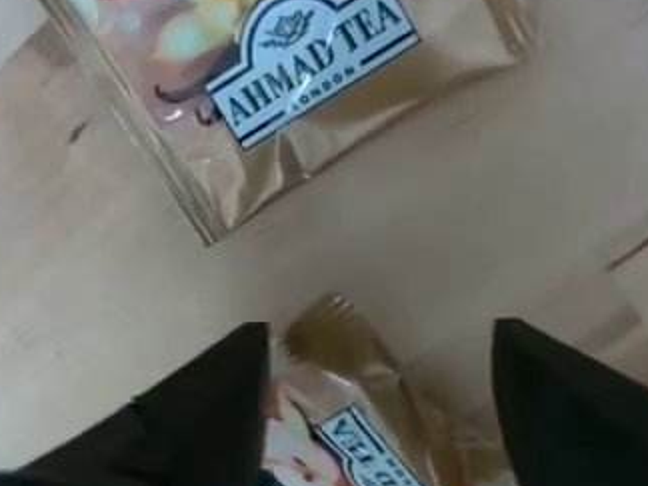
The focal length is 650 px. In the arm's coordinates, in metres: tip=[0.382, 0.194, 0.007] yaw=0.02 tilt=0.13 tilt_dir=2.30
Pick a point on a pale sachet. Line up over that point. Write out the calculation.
Pale sachet: at (353, 455)
Going straight down, the gripper lands at: (385, 335)
Error right in the picture ≈ -0.005 m
Error up in the picture ≈ -0.019 m
Picture right, in the arm's axes = (cos(yaw), sin(yaw)) = (cos(0.02), sin(0.02)) = (1.000, 0.020)
Picture up, in the arm's axes = (-sin(yaw), cos(yaw)) = (-0.020, 1.000)
Move = error right * picture right + error up * picture up = -0.005 * (1.000, 0.020) + (-0.019) * (-0.020, 1.000) = (-0.005, -0.019) m
New position = tip + move = (0.382, 0.194) + (-0.005, -0.019) = (0.377, 0.175) m
Length of the move = sqrt((-0.005)^2 + (-0.019)^2) = 0.01965 m
Lined up before the move (within 0.02 m)? 0.01965 < 0.02, so yes
